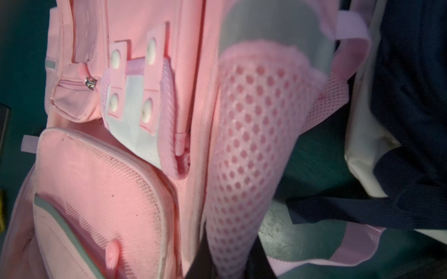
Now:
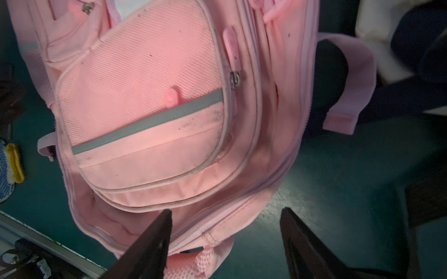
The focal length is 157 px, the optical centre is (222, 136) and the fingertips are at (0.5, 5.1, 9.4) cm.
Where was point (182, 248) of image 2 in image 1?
out of view
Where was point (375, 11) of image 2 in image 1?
[362, 142]
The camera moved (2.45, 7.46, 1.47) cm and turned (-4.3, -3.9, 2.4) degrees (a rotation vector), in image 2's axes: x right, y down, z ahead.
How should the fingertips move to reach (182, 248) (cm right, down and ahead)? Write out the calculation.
Same point in image 1: out of view, so can't triangulate
Depth by eye: about 13.6 cm
Right of the camera: about -3.5 cm
Down from the camera: about 9.1 cm
From the fingertips = (right, down, depth) - fingertips = (-3.5, 9.1, 13.6) - (0.5, 5.1, 9.4) = (-4.0, 4.0, 4.2) cm
If I closed now, would that point be between the fingertips? no
